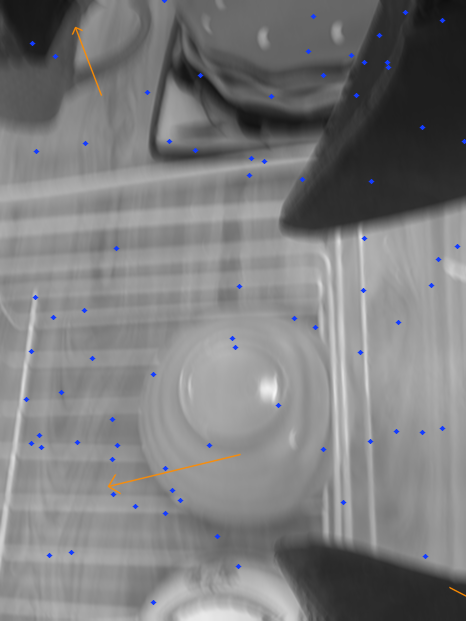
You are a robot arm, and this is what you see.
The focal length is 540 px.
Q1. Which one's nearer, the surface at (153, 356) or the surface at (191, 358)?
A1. The surface at (191, 358)

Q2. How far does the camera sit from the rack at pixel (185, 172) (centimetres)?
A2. 27.3 cm

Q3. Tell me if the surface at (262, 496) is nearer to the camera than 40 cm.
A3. Yep

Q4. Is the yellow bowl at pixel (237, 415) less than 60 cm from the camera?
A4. Yep

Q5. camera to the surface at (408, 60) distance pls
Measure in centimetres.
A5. 7.7 cm

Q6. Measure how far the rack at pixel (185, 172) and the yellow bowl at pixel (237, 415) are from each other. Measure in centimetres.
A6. 12.2 cm

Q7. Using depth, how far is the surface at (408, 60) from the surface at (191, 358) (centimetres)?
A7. 21.1 cm

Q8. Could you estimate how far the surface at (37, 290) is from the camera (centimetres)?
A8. 39.9 cm

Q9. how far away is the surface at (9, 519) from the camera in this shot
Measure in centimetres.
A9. 33.3 cm

